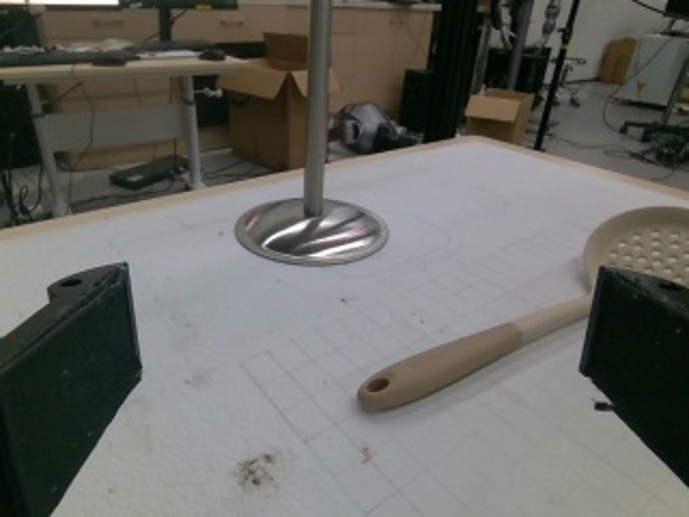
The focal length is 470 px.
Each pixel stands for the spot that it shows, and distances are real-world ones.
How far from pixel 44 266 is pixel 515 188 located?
1.732 feet

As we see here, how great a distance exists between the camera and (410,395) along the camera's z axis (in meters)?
0.267

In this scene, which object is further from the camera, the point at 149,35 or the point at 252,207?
the point at 149,35

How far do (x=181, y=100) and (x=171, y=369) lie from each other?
76.53 inches

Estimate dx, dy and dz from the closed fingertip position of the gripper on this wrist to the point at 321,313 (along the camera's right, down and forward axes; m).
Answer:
(-0.019, 0.033, 0.230)

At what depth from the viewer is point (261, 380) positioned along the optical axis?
28.0 cm

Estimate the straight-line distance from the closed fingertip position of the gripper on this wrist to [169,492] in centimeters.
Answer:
16.5

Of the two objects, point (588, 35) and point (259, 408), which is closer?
point (259, 408)

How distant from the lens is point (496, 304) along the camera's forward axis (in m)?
0.369

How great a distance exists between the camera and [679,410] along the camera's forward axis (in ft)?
0.242

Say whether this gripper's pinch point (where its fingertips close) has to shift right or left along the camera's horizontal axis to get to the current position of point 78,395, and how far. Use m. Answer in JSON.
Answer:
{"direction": "left", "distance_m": 0.042}

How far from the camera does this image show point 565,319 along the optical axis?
345mm

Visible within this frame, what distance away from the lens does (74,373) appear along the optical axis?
67mm

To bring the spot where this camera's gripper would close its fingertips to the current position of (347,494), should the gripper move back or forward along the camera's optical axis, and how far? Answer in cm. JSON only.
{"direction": "forward", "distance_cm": 10.6}

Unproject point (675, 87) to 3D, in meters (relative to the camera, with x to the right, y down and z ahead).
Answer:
(2.446, -1.272, 3.621)

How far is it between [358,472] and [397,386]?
0.053 m

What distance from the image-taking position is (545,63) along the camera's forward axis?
3.521 metres

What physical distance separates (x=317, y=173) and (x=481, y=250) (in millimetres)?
169

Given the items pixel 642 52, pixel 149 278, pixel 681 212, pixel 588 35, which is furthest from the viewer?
pixel 588 35

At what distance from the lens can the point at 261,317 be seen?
33.6cm

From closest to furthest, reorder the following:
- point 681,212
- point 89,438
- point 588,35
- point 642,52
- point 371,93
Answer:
point 89,438
point 681,212
point 371,93
point 642,52
point 588,35

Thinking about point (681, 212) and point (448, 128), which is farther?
point (448, 128)

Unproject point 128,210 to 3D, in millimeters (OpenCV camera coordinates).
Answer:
(-230, -52, 482)

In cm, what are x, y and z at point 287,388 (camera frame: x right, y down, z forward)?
(-3.4, 7.7, 27.6)

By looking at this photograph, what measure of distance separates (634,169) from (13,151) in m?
3.567

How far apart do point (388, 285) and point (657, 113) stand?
4397 mm

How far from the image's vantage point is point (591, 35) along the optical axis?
411.8cm
